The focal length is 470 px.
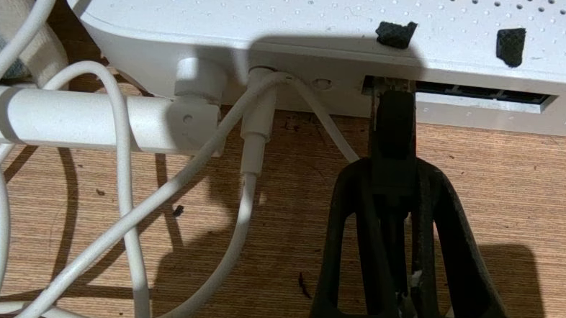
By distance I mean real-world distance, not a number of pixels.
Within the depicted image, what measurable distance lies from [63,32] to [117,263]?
7.2cm

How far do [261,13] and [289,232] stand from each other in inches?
2.33

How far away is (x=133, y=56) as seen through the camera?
0.13m

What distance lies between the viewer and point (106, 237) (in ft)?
0.34

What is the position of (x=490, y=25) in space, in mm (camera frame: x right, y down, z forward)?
(54, -35, 117)

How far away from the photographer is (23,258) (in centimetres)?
13.5

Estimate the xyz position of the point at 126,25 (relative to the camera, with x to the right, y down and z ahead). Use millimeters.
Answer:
(-37, -32, 122)

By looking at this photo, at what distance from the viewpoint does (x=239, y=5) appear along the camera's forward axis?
12.1 centimetres

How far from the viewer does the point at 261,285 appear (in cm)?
13.0

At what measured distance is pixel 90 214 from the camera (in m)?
0.14

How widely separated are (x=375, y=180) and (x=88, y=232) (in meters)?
0.08

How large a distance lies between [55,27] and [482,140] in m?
0.14

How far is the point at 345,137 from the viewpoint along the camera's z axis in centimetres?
14.4

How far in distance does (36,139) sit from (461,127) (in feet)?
0.39

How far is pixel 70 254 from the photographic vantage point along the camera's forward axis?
0.443 ft

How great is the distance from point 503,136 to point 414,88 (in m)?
0.04

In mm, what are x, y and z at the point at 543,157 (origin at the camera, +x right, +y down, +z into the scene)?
(83, -1, 140)

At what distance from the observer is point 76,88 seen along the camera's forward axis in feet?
0.48
